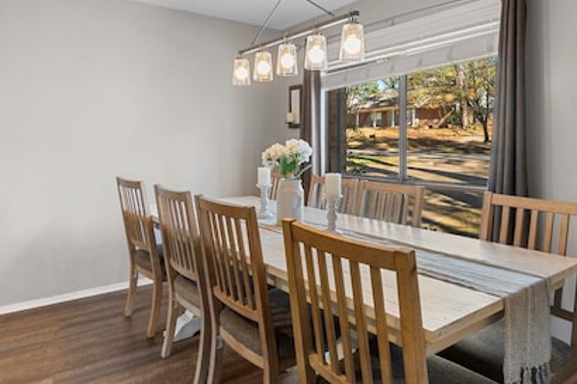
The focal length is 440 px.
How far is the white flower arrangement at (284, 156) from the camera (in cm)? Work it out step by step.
Opposite edges: (262, 156), (312, 156)
Physical span: about 28.4 cm
Apparent span = 312 - 262 = 50 px
Distance from the camera = focal length * physical span / apparent span = 440 * 28.4 / 50 = 249.9 cm
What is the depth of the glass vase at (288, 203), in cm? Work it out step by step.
Opposite edges: (290, 177), (290, 219)
Physical span: about 23.8 cm
Apparent span = 219 - 177 = 42 px
Distance from the camera = focal length * physical span / apparent span = 440 * 23.8 / 42 = 249.3 cm
